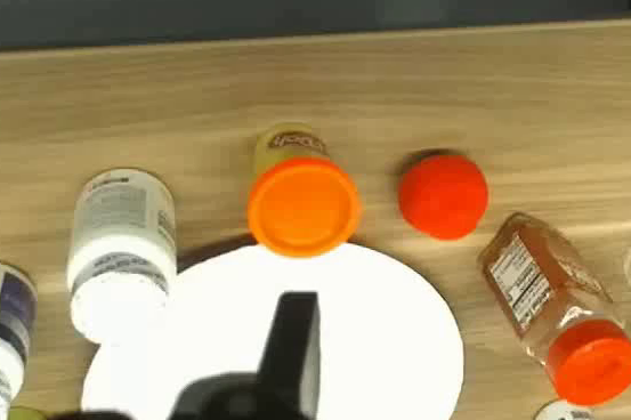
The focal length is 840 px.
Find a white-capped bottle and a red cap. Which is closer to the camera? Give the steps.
White-capped bottle: at (123, 236), depth ≈ 35.6 cm
Red cap: at (443, 185), depth ≈ 41.1 cm
Comparison: 35.6 < 41.1
Closer to the camera: white-capped bottle
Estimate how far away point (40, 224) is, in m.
0.41
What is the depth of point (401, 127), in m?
0.43
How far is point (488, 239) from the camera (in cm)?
48.1
